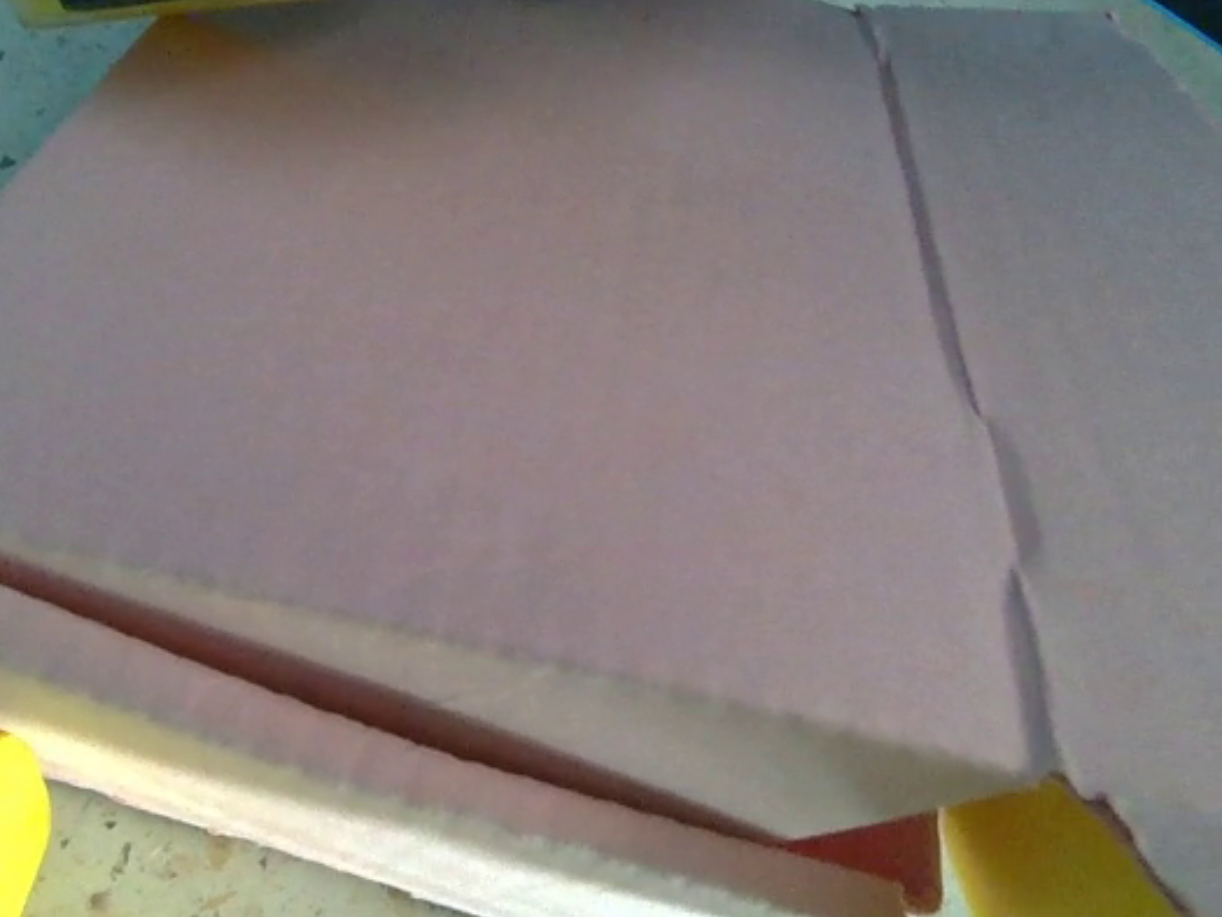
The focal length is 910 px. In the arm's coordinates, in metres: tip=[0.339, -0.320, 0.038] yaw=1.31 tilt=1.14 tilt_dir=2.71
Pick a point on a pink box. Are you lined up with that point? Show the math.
Pink box: at (481, 360)
Where the gripper would land if lowered straight down: (492, 785)
Error right in the picture ~ -0.013 m
Error up in the picture ~ 0.028 m
Picture right, in the arm's axes = (cos(yaw), sin(yaw)) = (cos(1.31), sin(1.31)) = (0.258, 0.966)
Picture up, in the arm's axes = (-sin(yaw), cos(yaw)) = (-0.966, 0.258)
Move = error right * picture right + error up * picture up = -0.013 * (0.258, 0.966) + 0.028 * (-0.966, 0.258) = (-0.030, -0.005) m
Goal = tip + move = (0.339, -0.320) + (-0.030, -0.005) = (0.309, -0.325) m
Distance to move = sqrt((-0.030)**2 + (-0.005)**2) = 0.030 m
Lined up (within 0.02 m)? 0.030 >= 0.02, so no
